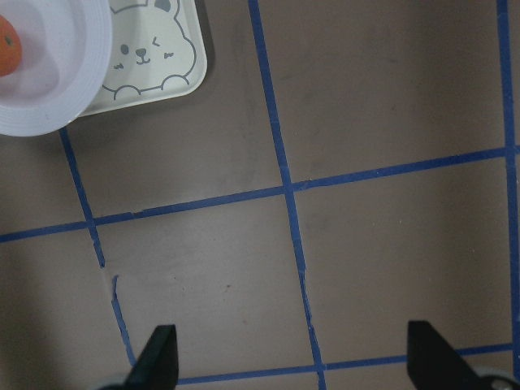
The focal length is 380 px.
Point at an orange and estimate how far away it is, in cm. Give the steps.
Position in the image: (10, 40)
Edges: (10, 24), (10, 72)
Size in pixels = 72 - 24 = 48 px
Real size ≈ 4.8 cm
Depth = focal length · real size / size in pixels = 380 · 4.8 / 48 = 38.0 cm
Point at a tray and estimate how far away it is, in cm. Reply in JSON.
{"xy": [158, 60], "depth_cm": 40.3}
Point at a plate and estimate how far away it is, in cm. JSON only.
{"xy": [66, 34], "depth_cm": 40.4}
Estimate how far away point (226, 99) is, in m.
0.410
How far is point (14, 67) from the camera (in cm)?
40.4
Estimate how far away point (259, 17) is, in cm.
38.7
